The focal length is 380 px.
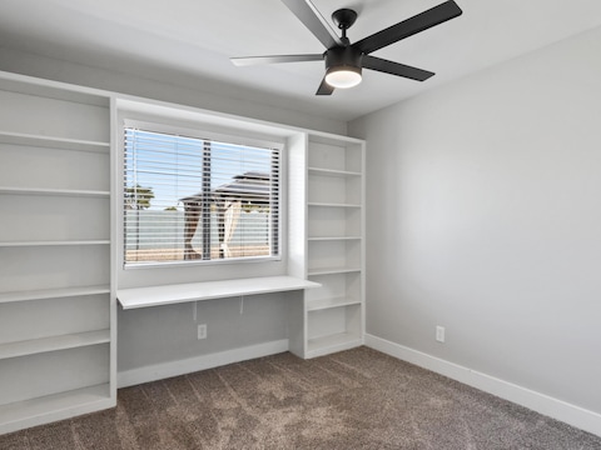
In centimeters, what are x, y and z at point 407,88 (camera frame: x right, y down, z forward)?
(94, -120, 330)

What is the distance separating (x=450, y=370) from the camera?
314 centimetres

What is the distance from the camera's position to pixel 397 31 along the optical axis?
6.02ft

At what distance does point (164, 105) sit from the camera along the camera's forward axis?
9.72ft

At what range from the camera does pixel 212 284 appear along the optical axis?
334 cm

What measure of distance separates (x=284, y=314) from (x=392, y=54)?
2.55m

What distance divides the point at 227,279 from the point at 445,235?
1995 millimetres

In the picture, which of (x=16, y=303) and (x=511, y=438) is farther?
(x=16, y=303)

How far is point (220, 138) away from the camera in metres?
3.53

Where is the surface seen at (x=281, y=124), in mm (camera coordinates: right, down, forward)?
(-181, -967, 3674)

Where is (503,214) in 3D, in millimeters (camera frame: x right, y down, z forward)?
(1527, -80, 2784)

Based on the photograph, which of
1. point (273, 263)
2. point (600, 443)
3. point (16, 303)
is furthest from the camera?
point (273, 263)

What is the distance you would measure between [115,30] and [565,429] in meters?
3.77

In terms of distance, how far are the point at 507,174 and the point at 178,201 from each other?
266cm

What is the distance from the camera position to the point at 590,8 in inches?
81.4

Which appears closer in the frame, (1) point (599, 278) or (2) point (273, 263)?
(1) point (599, 278)

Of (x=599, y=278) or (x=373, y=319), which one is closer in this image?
(x=599, y=278)

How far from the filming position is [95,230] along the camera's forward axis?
9.50ft

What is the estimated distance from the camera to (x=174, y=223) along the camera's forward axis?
3324 mm

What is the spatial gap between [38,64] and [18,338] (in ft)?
6.26

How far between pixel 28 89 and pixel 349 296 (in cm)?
327

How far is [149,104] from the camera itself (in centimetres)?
289

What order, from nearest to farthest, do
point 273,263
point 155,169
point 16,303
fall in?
point 16,303
point 155,169
point 273,263
